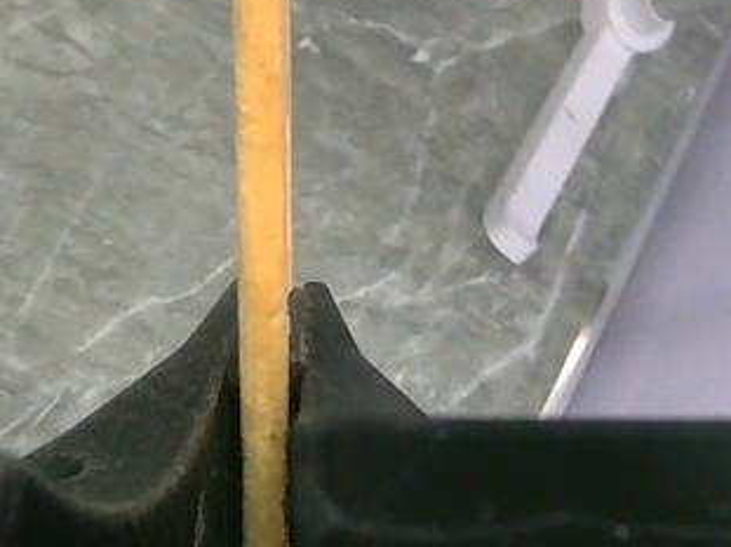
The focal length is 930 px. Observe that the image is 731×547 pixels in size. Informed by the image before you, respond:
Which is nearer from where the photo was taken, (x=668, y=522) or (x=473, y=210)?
(x=668, y=522)

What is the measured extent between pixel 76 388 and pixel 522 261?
28.0 centimetres

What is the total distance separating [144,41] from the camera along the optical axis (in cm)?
45.3

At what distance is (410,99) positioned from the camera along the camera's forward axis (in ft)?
1.75

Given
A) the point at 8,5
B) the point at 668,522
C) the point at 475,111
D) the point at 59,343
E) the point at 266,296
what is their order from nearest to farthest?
the point at 668,522 → the point at 266,296 → the point at 8,5 → the point at 59,343 → the point at 475,111

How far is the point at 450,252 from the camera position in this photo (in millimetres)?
556

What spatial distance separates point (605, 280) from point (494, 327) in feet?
0.31

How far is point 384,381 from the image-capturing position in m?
0.10

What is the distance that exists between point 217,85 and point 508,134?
7.57 inches

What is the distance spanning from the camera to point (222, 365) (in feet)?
0.34

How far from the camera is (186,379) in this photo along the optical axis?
9.9 cm

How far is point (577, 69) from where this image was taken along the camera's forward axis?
0.58 meters

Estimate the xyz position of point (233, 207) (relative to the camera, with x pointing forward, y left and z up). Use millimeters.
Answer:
(485, 70, 35)

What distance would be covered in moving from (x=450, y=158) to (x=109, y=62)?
20.9 cm

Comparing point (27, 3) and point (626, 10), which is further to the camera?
point (626, 10)

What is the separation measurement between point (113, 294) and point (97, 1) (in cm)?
14.6

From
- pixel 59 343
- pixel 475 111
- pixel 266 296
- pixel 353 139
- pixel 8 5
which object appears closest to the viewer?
pixel 266 296

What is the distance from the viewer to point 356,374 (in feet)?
0.34

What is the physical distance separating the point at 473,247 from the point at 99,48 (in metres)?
0.25

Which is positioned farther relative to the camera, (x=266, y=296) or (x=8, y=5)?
(x=8, y=5)

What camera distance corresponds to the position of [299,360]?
0.11m

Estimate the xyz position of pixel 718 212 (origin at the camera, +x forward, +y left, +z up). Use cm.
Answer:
(64.9, -24.3, 4.3)

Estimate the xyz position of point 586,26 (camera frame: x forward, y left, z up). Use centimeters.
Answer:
(59.0, -14.2, 15.9)
